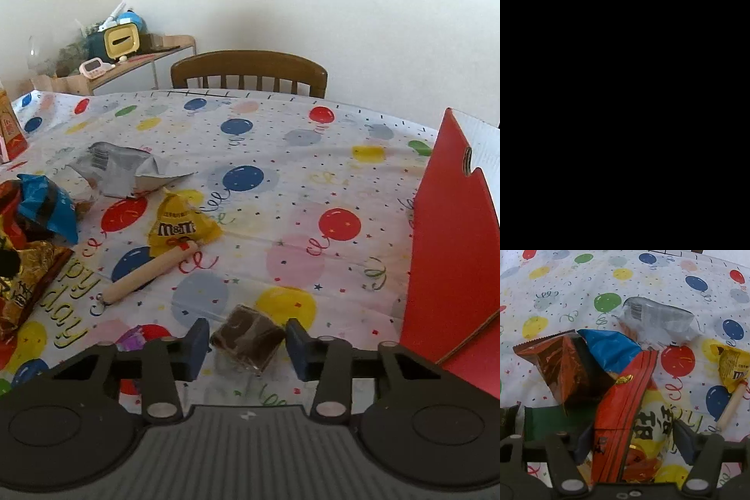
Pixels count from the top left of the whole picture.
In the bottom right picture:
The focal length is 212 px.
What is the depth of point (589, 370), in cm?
19.6
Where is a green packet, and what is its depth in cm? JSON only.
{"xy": [546, 420], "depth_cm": 19.3}
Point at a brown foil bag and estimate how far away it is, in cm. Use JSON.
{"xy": [564, 366], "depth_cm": 18.0}
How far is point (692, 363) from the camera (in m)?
0.257
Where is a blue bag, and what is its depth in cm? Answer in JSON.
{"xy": [609, 349], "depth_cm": 19.8}
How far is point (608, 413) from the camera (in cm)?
12.5
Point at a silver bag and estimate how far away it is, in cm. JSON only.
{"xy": [660, 317], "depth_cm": 26.5}
